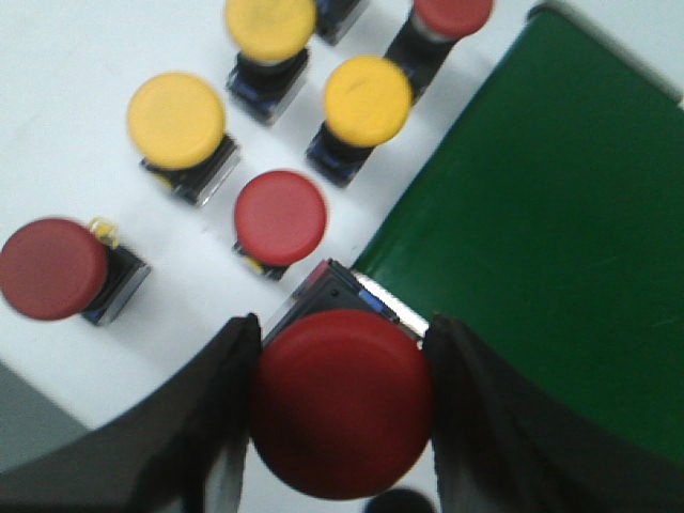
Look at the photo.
Measured from the camera, the farther of the point at (137,179) and the point at (613,320) is the point at (137,179).
Measured from the camera, the farther of the point at (179,441) and the point at (131,249) is the point at (131,249).
Measured from the camera, the farther of the point at (308,346) and the point at (476,183) is the point at (476,183).
The distance between the lens and the point at (537,279) is 22.7 cm.
